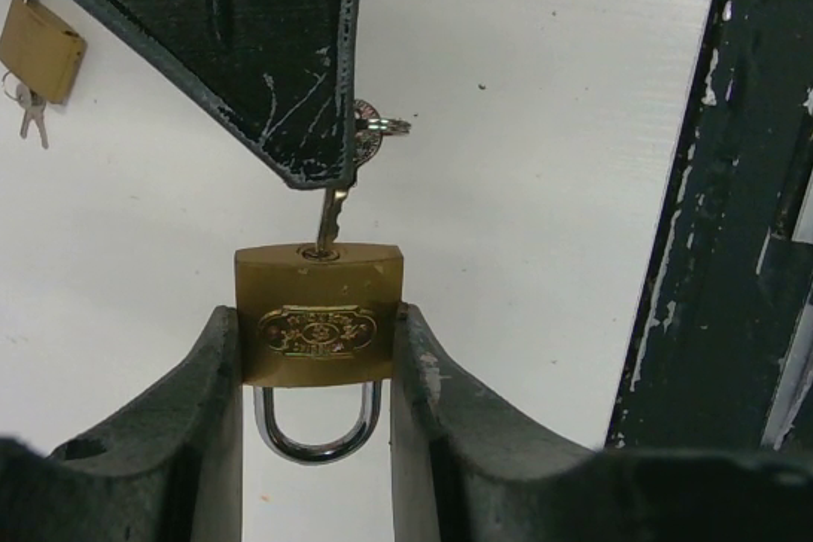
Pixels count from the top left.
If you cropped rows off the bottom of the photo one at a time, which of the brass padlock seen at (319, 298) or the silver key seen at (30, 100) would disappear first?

the brass padlock

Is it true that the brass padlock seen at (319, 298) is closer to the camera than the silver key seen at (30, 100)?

yes

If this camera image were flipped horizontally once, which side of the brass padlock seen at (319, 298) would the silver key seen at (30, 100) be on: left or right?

right

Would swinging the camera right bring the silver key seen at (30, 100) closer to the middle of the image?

no

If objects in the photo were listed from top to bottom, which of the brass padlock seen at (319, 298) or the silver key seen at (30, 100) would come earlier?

the silver key

